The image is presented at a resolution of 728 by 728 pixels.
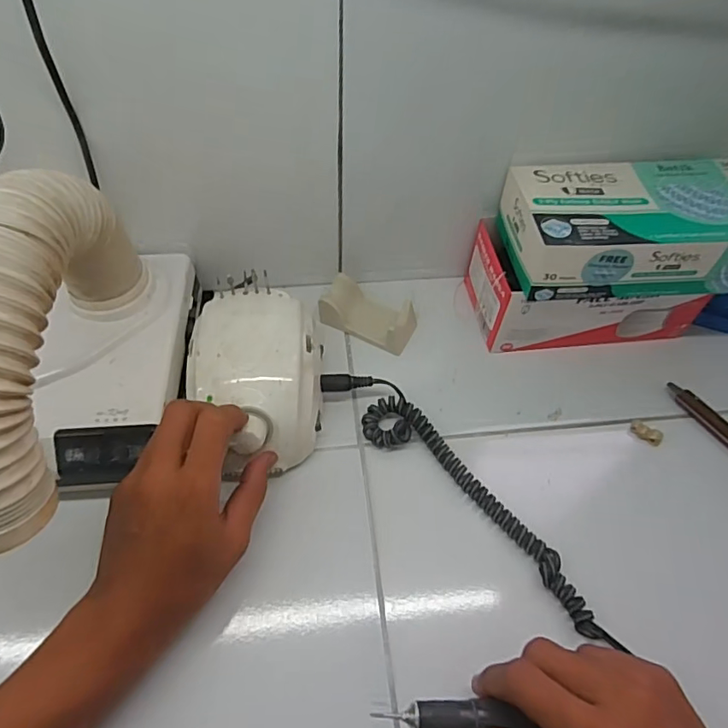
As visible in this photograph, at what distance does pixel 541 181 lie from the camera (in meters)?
0.436

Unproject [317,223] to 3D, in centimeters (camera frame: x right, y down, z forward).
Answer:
(-4.5, -13.7, 48.8)

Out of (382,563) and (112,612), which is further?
(382,563)

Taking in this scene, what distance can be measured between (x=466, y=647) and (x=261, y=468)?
18.4 centimetres

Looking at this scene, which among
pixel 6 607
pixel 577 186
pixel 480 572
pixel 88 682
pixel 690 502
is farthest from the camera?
pixel 6 607

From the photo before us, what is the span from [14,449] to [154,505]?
8.2cm

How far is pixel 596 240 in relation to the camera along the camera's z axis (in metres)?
0.394

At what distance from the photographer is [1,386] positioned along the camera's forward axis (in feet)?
0.846

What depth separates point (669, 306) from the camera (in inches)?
18.91

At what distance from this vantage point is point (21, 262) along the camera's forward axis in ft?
0.873

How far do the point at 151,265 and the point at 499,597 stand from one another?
0.387 meters

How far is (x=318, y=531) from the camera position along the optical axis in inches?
16.19

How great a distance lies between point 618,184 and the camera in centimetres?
43.8

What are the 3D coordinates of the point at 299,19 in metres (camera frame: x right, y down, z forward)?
(-0.045, -0.239, 0.339)

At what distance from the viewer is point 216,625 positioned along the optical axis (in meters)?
0.363

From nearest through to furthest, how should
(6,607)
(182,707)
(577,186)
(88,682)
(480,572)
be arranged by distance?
1. (88,682)
2. (182,707)
3. (480,572)
4. (577,186)
5. (6,607)

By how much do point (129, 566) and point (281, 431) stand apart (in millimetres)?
135

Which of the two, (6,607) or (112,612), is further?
(6,607)

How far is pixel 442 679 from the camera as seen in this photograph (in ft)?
1.159

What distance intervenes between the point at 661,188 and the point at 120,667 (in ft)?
1.741

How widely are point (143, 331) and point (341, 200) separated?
209 millimetres

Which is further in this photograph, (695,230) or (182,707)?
(695,230)

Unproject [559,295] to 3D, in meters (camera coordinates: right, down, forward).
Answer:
(0.162, -0.059, 0.429)
